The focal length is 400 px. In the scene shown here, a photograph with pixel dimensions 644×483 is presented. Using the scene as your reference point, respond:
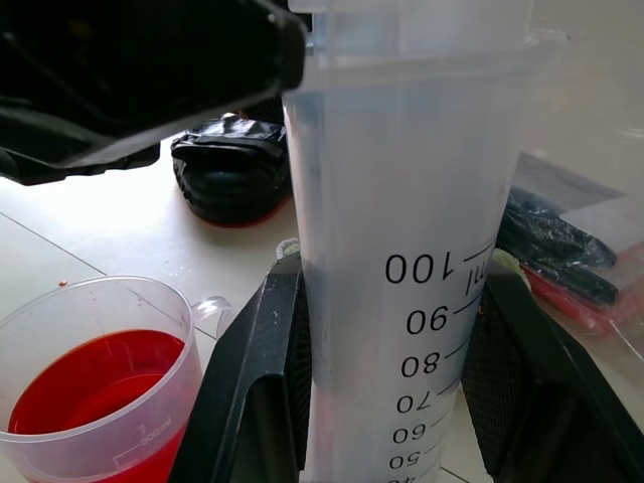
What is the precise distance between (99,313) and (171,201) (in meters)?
0.295

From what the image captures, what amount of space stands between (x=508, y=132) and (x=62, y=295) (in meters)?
0.224

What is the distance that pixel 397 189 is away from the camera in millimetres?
56

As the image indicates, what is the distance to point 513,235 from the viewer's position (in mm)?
351

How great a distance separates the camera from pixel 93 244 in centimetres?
42.1

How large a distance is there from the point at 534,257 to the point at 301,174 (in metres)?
0.340

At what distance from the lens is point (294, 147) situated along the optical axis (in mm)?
61

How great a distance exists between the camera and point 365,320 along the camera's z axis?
0.066 m

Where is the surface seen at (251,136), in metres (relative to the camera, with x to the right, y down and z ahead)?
(-0.069, -0.108, 0.413)

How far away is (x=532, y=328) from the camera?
0.201 ft

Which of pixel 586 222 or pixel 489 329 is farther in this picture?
pixel 586 222

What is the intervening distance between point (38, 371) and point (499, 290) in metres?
0.229

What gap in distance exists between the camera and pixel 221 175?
1.340 ft

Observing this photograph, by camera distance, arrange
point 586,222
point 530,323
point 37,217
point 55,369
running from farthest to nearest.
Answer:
point 37,217, point 586,222, point 55,369, point 530,323

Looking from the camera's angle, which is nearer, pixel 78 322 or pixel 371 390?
pixel 371 390

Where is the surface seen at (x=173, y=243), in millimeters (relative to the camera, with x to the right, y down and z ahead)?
(-154, 3, 426)

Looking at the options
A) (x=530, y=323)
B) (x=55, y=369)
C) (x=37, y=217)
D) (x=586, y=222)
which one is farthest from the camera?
(x=37, y=217)

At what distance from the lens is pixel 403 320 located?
0.213ft

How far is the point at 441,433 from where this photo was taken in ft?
0.290

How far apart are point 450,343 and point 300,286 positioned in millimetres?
29

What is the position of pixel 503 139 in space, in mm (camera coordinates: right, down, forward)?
(27, -15, 57)

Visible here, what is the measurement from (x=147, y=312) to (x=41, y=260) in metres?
0.256

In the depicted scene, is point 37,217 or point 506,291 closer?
point 506,291
